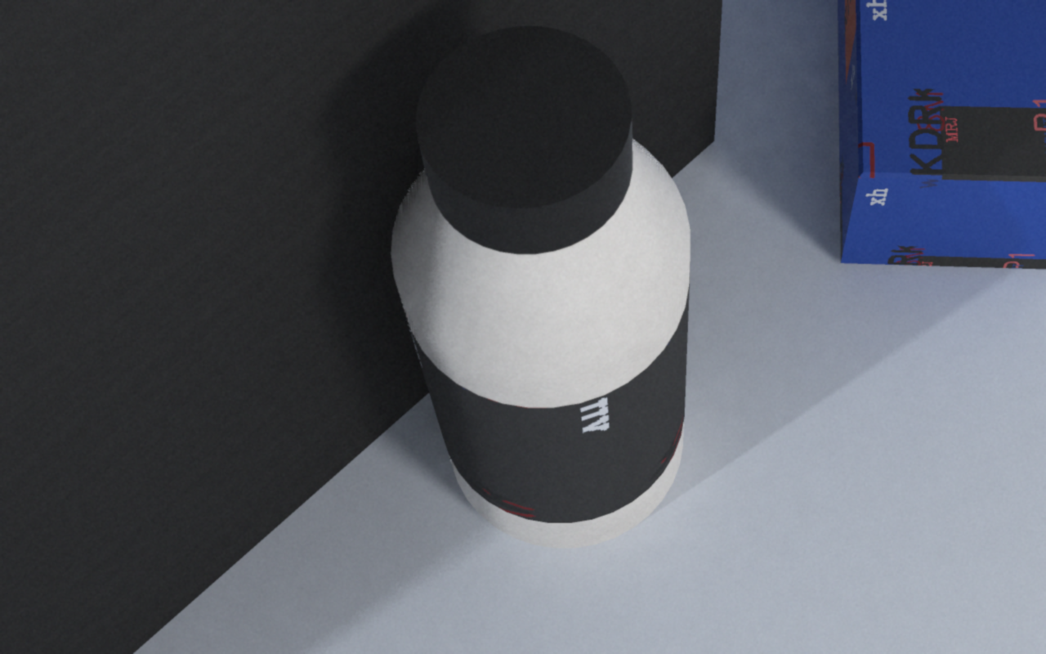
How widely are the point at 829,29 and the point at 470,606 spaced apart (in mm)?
154

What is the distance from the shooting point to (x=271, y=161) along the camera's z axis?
241mm

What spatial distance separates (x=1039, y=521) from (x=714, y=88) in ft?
0.36

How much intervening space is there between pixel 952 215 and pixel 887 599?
0.08 meters

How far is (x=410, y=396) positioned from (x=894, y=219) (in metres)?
0.10

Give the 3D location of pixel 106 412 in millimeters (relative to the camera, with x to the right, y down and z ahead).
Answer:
(-64, 13, 254)

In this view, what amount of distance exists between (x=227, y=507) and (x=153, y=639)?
0.115 feet

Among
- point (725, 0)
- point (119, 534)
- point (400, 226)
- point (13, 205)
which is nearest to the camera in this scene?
point (13, 205)

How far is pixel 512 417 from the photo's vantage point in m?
0.27

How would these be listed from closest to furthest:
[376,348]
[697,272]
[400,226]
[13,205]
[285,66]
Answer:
1. [13,205]
2. [285,66]
3. [400,226]
4. [376,348]
5. [697,272]

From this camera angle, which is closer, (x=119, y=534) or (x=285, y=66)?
(x=285, y=66)

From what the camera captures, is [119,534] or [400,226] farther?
[119,534]

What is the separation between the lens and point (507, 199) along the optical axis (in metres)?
0.22

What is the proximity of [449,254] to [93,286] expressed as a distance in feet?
0.17

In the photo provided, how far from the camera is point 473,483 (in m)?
0.31

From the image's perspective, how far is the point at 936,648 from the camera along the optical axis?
0.31m

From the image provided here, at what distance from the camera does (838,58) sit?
0.37m

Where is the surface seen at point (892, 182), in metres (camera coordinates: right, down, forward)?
(0.071, -0.028, 0.315)

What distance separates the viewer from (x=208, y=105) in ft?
0.73

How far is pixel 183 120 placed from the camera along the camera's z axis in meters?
0.22

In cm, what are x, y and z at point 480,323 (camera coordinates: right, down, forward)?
(-0.6, -0.1, 24.6)

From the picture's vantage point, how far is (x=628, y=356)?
25.3cm

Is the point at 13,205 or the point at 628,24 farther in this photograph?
the point at 628,24
